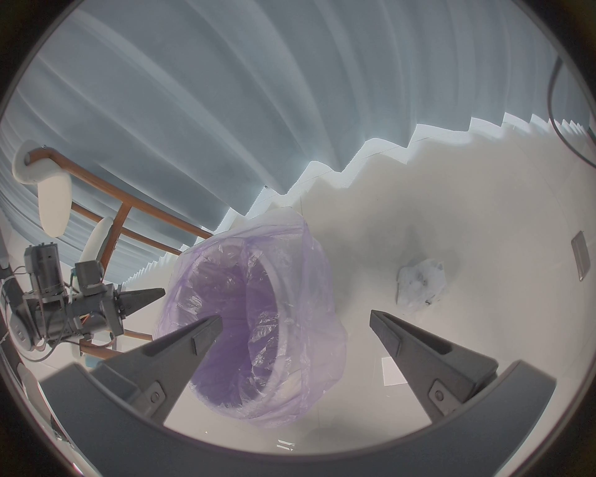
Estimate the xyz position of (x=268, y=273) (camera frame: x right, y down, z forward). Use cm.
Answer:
(-2.9, 3.5, 15.8)

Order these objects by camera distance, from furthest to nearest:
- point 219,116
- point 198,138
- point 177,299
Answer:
point 198,138, point 219,116, point 177,299

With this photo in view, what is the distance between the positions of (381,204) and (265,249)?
34.7 cm

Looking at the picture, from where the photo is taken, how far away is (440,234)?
0.944 ft

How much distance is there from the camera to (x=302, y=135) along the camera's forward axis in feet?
1.374

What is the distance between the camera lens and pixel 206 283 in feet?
0.799

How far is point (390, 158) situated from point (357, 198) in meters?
0.180

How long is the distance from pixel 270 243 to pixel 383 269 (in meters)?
0.274

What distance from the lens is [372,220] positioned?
38.2 centimetres

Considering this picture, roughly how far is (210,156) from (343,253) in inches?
18.47

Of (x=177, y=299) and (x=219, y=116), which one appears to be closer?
(x=177, y=299)

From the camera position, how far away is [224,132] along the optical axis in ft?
1.003

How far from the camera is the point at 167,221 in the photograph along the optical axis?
1.324 ft

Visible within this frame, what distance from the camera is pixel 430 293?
0.203 meters

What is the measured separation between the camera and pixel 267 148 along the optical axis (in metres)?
0.395

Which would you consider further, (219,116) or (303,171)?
(303,171)

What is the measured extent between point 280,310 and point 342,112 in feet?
1.463

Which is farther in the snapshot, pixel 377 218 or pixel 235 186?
pixel 235 186

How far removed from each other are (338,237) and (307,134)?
0.294m

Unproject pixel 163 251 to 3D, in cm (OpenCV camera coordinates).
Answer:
(-92.2, 8.7, 91.6)

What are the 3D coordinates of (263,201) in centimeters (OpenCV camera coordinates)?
(-13.5, -14.8, 62.8)

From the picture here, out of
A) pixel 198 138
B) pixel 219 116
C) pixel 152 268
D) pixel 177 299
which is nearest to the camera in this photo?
pixel 177 299

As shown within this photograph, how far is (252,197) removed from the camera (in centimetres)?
58.8
